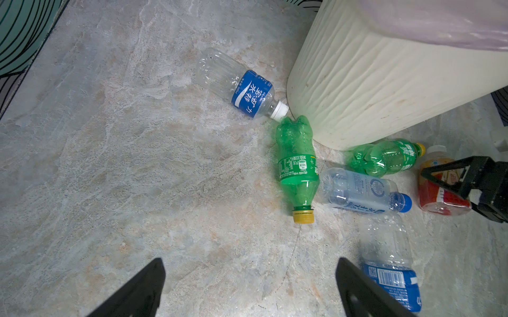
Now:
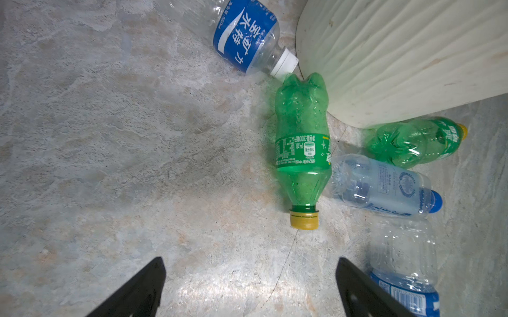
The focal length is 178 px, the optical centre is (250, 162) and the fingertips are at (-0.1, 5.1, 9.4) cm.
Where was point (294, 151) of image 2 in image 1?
[292, 167]
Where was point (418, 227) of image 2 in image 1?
[391, 219]
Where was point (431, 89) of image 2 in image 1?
[375, 121]
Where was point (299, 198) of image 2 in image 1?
[298, 200]
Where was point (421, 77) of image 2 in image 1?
[365, 114]
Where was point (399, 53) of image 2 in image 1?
[348, 102]
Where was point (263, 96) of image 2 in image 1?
[266, 132]
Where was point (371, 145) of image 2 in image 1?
[351, 162]
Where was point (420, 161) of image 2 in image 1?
[387, 171]
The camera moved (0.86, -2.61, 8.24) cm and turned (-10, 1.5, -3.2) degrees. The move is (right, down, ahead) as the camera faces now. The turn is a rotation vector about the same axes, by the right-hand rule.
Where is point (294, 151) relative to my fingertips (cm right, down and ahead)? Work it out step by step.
In image 1: (292, 167)
Lens distortion: small, but non-square pixels can throw off triangulation
Estimated depth ~ 18.3 cm
Right of the camera = (x - centre x) * depth / focal length = (294 - 250) * 18.3 / 178 = 4.5 cm
Down from the camera = (y - centre y) * depth / focal length = (151 - 162) * 18.3 / 178 = -1.1 cm
From the fingertips = (right, down, depth) - fingertips = (4.5, -1.1, 18.3) - (-0.1, 5.1, 9.4) = (4.6, -6.2, 8.9) cm
Between the fingers? no
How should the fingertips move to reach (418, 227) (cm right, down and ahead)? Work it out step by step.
In image 1: (391, 219)
Lens distortion: small
Without the rotation = (391, 219) rotated by (10, -1.5, 3.2) degrees = (376, 193)
Shift in x = 376 - 418 = -42 px
Pixels from centre = 376 - 250 = 126 px
Depth = (focal length * move right - pixels from centre * move ahead) / shift = (178 * 0.86 - 126 * 8.24) / (-42) = (153.08 - 1038.24) / (-42) = -885.16 / (-42) = 21.1 cm
Right of the camera ~ 20.0 cm
Down from the camera ~ 7.1 cm
From the fingertips = (right, down, depth) - fingertips = (20.0, 7.1, 21.1) - (-0.1, 5.1, 9.4) = (20.1, 2.0, 11.7) cm
Between the fingers? no
